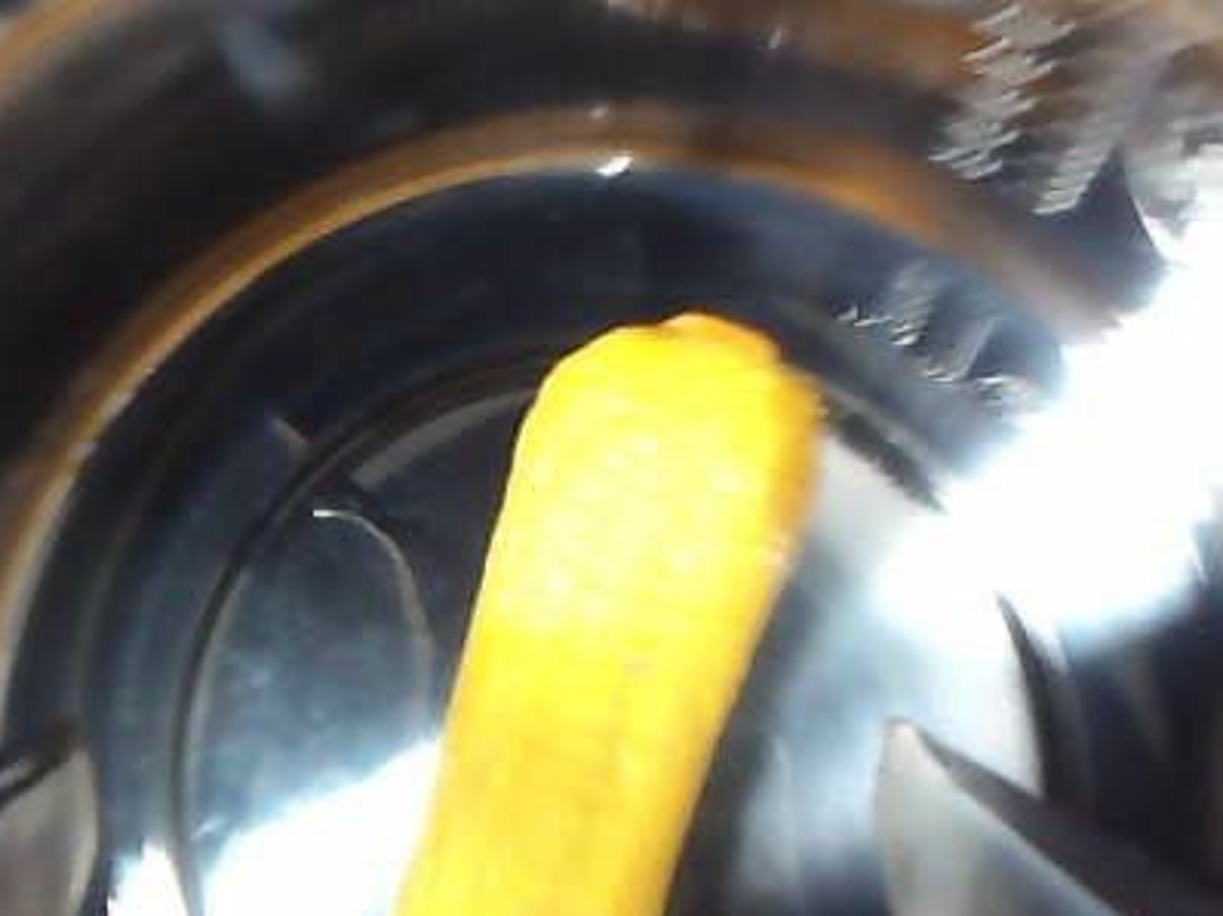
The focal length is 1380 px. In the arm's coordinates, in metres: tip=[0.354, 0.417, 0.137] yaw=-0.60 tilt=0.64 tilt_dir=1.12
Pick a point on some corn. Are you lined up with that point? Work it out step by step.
Corn: pixel (597, 739)
Spot straight below the gripper: (510, 774)
Offset right in the image ≈ 0.010 m
Offset up in the image ≈ 0.005 m
Image right, in the arm's axes = (cos(yaw), sin(yaw)) = (cos(-0.60), sin(-0.60)) = (0.825, -0.565)
Image up, in the arm's axes = (-sin(yaw), cos(yaw)) = (0.565, 0.825)
Move = offset right × image right + offset up × image up = 0.010 × (0.825, -0.565) + 0.005 × (0.565, 0.825) = (0.011, -0.002) m
New position = tip + move = (0.354, 0.417) + (0.011, -0.002) = (0.365, 0.415) m
Distance to move = √(0.011² + (-0.002)²) = 0.011 m
Lined up (within 0.02 m)? 0.011 < 0.02, so yes
